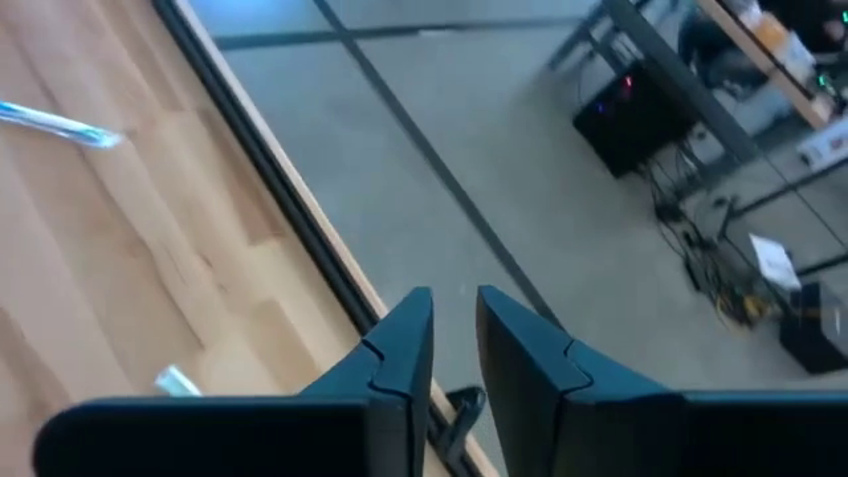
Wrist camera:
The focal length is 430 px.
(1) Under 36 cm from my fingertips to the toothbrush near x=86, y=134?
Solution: No.
